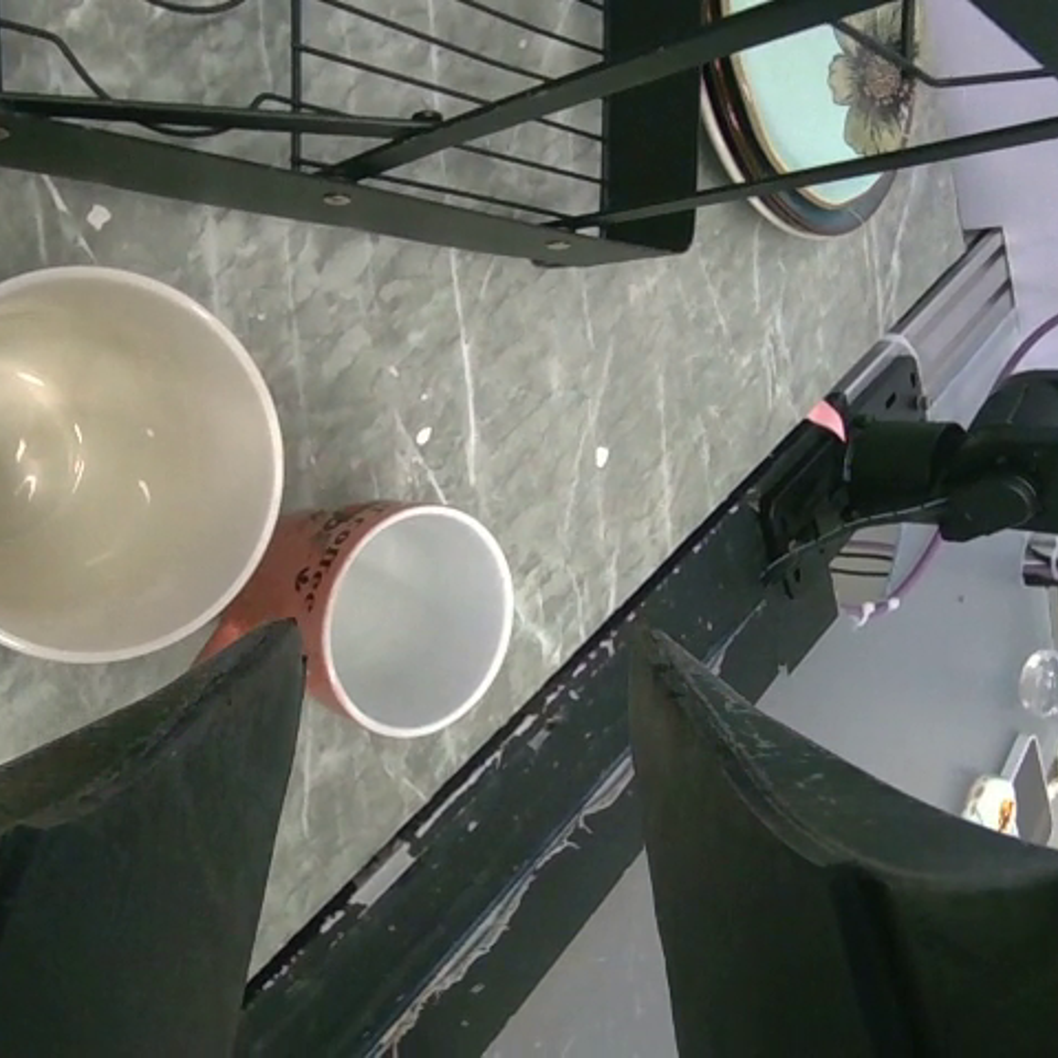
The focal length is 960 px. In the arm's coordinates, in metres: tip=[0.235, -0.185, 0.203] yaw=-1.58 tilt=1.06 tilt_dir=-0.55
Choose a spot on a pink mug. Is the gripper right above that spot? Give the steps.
Pink mug: at (67, 450)
Where the gripper would land: (182, 591)
Gap right in the picture ≈ -0.001 m
Gap up in the picture ≈ 0.036 m
Picture right, in the arm's axes = (cos(yaw), sin(yaw)) = (cos(-1.58), sin(-1.58)) = (-0.009, -1.000)
Picture up, in the arm's axes = (-sin(yaw), cos(yaw)) = (1.000, -0.009)
Move = gap right × picture right + gap up × picture up = -0.001 × (-0.009, -1.000) + 0.036 × (1.000, -0.009) = (0.036, 0.001) m
Target = tip + move = (0.235, -0.185) + (0.036, 0.001) = (0.271, -0.184) m
Length of the move = √(0.036² + 0.001²) = 0.036 m
Lined up (within 0.02 m)? 0.036 ≥ 0.02, so no
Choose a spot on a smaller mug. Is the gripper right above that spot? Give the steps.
Smaller mug: at (384, 574)
Where the gripper would land: (182, 591)
Gap right in the picture ≈ 0.099 m
Gap up in the picture ≈ -0.005 m
Picture right, in the arm's axes = (cos(yaw), sin(yaw)) = (cos(-1.58), sin(-1.58)) = (-0.009, -1.000)
Picture up, in the arm's axes = (-sin(yaw), cos(yaw)) = (1.000, -0.009)
Move = gap right × picture right + gap up × picture up = 0.099 × (-0.009, -1.000) + (-0.005) × (1.000, -0.009) = (-0.006, -0.099) m
Target = tip + move = (0.235, -0.185) + (-0.006, -0.099) = (0.229, -0.284) m
Length of the move = √((-0.006)² + (-0.099)²) = 0.099 m
Lined up (within 0.02 m)? 0.099 ≥ 0.02, so no
